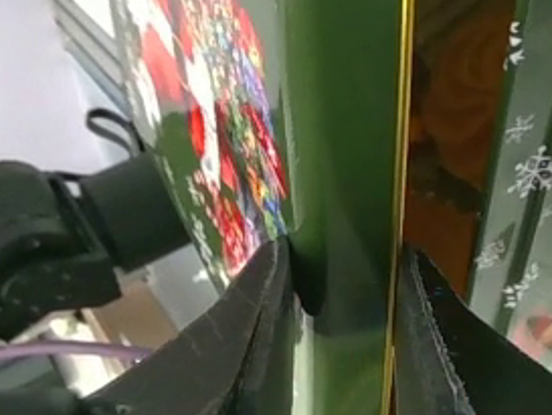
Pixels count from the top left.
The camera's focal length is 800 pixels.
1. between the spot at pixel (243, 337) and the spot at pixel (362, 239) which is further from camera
spot at pixel (362, 239)
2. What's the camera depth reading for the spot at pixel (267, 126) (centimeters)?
12.4
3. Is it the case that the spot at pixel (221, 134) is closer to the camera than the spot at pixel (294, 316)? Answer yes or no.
No.
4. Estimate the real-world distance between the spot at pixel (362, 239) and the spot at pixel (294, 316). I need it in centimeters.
2.1
